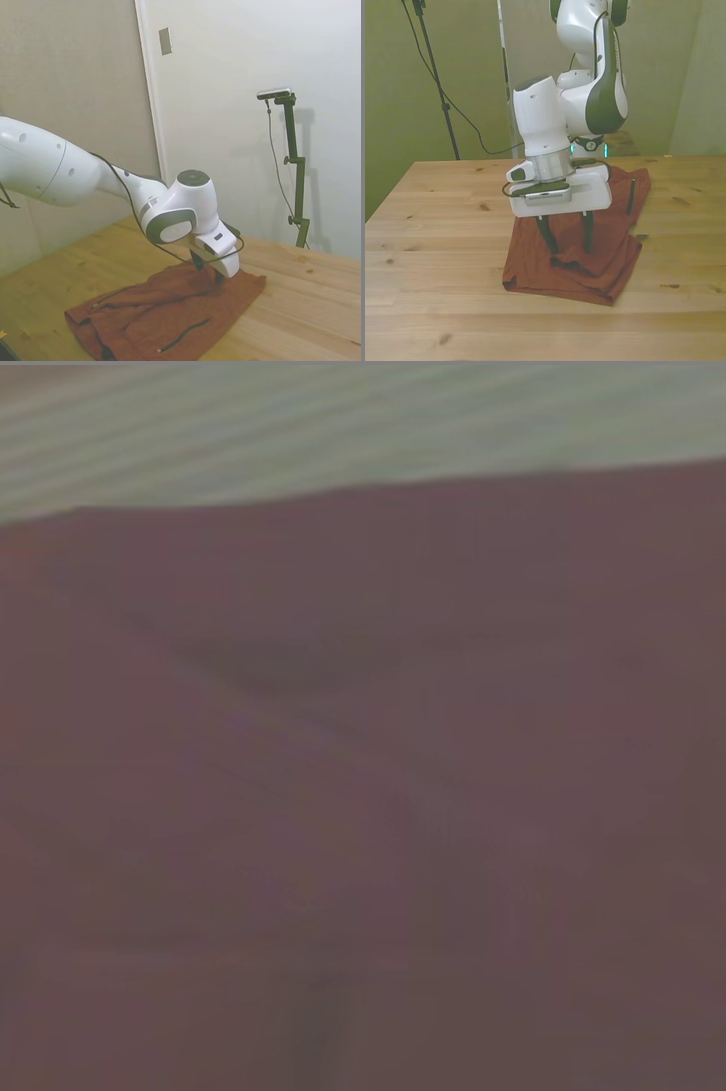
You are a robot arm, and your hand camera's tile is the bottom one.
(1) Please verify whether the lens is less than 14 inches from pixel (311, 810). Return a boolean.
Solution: true
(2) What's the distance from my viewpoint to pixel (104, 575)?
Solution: 8 inches
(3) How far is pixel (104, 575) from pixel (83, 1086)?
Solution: 2 inches
